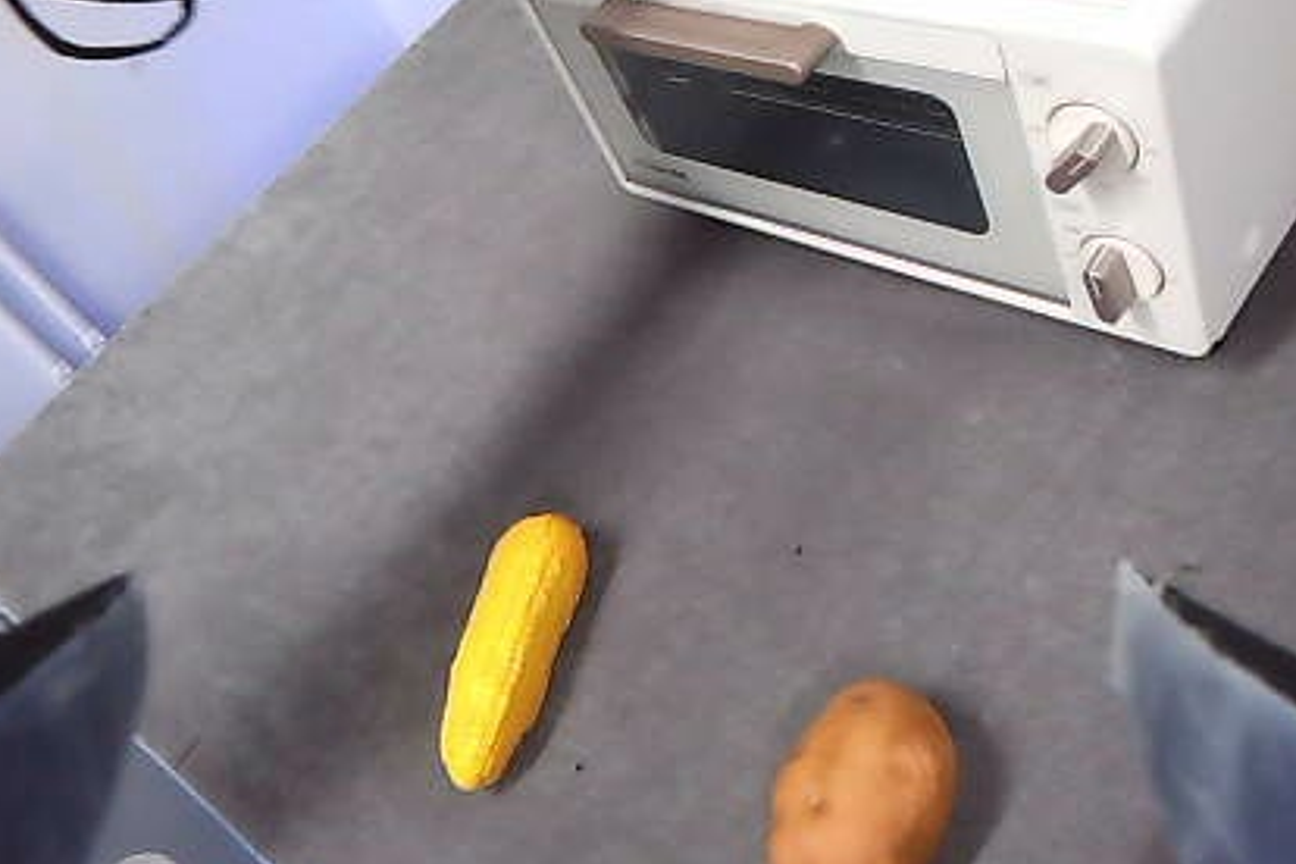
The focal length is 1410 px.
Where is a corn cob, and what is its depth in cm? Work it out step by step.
Pixel: (533, 580)
Edge pixels: (462, 786), (556, 513)
Size in pixels = √((556 - 462)² + (786 - 513)²) = 289 px
True size ≈ 13.0 cm
Distance = focal length · true size / size in pixels = 1410 · 13.0 / 289 = 63.4 cm
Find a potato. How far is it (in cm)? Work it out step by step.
Pixel: (865, 790)
Edge pixels: (786, 764), (940, 841)
Size in pixels = √((940 - 786)² + (841 - 764)²) = 172 px
True size ≈ 6.1 cm
Distance = focal length · true size / size in pixels = 1410 · 6.1 / 172 = 50.0 cm
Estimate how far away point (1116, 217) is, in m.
0.565
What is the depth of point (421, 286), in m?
0.882
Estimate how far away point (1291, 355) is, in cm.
62.1
